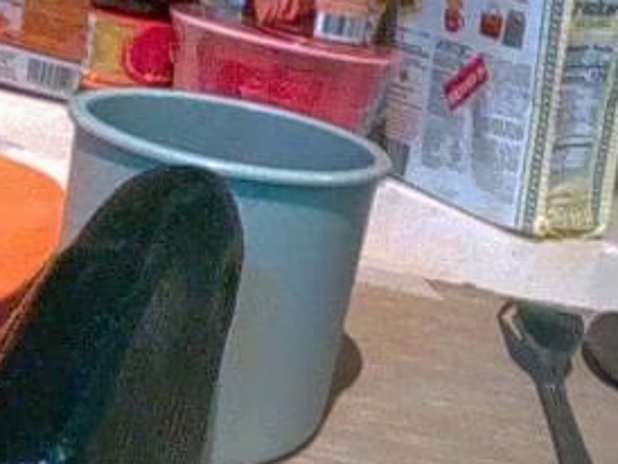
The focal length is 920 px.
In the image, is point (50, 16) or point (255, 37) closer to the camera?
point (255, 37)

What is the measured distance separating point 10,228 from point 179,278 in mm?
253

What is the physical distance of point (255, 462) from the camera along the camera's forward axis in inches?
9.17

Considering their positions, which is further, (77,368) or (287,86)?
(287,86)

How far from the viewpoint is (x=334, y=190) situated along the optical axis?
0.216 m

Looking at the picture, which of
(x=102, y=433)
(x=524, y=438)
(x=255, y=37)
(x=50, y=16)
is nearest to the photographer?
(x=102, y=433)

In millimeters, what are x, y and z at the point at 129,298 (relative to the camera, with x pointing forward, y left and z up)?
(73, 13, -5)

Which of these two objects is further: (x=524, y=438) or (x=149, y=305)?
(x=524, y=438)

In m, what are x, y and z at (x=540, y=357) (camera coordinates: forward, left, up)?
(0.330, -0.084, -0.045)

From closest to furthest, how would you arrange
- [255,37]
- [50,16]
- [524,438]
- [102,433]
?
1. [102,433]
2. [524,438]
3. [255,37]
4. [50,16]

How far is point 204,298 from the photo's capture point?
0.298 ft

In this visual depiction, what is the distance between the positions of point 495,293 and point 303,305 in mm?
186

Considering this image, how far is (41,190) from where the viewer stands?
0.359m

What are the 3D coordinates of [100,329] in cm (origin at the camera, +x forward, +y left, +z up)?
(7.0, 1.5, -0.7)

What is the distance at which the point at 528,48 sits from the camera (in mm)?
457

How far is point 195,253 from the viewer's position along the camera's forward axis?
8.8cm

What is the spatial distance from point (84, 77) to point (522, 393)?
0.330m

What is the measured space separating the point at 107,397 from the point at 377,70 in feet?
1.349

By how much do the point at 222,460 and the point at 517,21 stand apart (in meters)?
0.310

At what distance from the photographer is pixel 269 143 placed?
273 mm

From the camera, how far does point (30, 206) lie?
1.125ft

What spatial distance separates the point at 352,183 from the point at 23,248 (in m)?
0.134

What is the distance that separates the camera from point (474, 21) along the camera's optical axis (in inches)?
19.09
